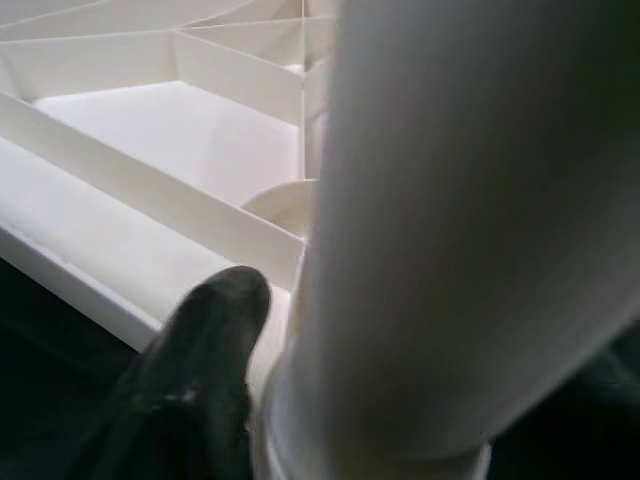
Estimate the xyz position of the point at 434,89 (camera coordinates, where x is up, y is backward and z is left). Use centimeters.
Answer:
(2.7, -7.5, -2.2)

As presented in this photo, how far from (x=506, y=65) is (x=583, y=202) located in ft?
0.119

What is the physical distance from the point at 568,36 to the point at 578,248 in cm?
5.2

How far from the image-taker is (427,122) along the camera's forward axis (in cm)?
8.3

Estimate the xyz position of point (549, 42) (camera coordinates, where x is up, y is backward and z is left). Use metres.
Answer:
(0.031, -0.064, -0.037)

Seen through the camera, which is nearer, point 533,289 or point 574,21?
point 574,21

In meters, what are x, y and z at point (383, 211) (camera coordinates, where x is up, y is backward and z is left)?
(0.005, -0.077, -0.012)

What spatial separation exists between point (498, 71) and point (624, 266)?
6.3 cm

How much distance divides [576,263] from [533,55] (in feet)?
0.172

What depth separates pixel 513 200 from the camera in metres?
0.087

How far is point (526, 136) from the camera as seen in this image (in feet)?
0.267

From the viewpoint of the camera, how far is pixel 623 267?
0.331 ft

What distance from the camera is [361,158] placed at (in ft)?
0.239

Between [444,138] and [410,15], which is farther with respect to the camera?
[444,138]

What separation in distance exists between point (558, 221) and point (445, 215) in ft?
0.084

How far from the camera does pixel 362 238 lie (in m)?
0.079

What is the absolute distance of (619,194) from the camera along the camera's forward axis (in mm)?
87

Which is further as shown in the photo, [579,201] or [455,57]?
[579,201]

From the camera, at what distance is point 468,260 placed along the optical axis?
3.69 inches

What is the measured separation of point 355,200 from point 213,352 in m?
0.037

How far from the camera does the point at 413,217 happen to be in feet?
0.289
